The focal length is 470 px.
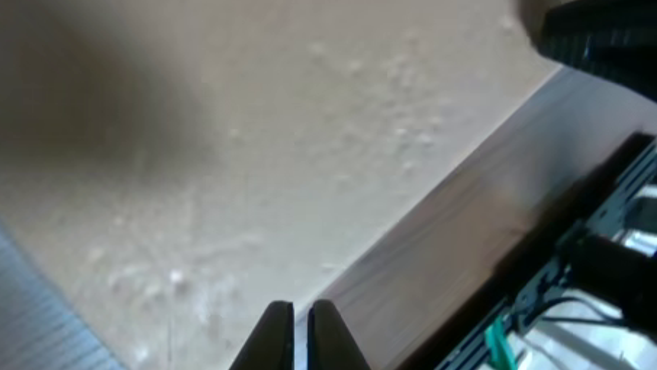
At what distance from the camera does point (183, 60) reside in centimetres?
20.0

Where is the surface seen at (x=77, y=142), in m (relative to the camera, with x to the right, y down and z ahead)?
(-0.103, -0.017, 0.186)

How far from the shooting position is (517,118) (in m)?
0.432

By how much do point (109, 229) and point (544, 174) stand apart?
435 millimetres

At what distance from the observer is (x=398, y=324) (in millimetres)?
414

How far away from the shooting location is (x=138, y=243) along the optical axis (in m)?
0.198

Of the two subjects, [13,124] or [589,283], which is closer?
[13,124]

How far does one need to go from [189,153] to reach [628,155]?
592mm

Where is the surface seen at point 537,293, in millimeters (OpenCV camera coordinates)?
(210, 109, 495)

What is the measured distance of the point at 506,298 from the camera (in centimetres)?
47.9

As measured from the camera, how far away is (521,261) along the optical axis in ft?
1.661

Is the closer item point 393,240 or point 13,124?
point 13,124

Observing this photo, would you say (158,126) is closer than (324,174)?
Yes

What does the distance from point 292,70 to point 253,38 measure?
0.024m

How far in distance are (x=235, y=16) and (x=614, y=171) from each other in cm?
54.2

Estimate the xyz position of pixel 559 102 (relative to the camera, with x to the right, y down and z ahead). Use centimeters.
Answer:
(22.5, -8.1, 47.0)

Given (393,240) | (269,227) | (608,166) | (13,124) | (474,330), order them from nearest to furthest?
(13,124), (269,227), (393,240), (474,330), (608,166)

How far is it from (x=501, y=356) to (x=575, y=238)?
0.146m

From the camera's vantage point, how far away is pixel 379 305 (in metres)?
0.391

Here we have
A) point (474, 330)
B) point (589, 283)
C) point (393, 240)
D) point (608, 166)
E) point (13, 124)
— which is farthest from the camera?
point (608, 166)

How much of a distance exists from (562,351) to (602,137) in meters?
2.064

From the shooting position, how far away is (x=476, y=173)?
419 mm

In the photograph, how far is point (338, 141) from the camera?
24.1 centimetres
